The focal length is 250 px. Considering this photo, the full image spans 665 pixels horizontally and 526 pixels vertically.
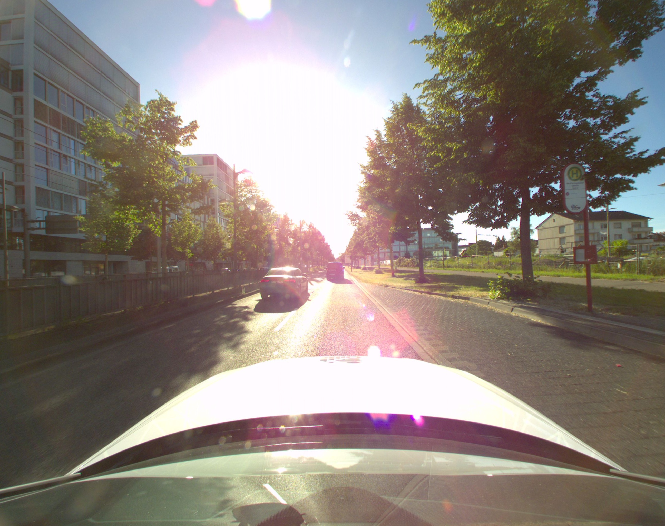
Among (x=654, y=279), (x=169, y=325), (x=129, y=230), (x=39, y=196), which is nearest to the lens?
(x=169, y=325)

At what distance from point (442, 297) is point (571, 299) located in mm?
3724

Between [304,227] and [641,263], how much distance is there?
41.3 m

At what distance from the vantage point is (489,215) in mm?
9862

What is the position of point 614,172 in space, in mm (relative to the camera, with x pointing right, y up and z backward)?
(6479, 2055, -5805)

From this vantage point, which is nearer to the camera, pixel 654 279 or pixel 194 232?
pixel 654 279

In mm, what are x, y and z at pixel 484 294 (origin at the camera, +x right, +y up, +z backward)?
(5500, -1202, -9294)

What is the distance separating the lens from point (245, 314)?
8.00m

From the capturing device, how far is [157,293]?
7167 millimetres

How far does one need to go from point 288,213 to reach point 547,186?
80.6 ft

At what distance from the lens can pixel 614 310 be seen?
5.85m

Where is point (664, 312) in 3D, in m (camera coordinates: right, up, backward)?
(7.26, -1.11, -5.52)

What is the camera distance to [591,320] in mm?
5037

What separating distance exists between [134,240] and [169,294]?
54.7 ft

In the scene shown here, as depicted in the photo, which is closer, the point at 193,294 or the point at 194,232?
the point at 193,294

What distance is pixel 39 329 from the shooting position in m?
4.33

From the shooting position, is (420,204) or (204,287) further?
(420,204)

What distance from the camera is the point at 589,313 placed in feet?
18.5

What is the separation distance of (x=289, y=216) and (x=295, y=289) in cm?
1966

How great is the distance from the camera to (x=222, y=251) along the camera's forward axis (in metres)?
56.5

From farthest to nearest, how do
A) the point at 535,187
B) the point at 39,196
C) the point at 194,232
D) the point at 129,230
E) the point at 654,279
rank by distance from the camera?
the point at 39,196 → the point at 194,232 → the point at 129,230 → the point at 654,279 → the point at 535,187

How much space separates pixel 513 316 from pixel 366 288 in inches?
373

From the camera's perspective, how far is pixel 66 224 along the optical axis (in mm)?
23718
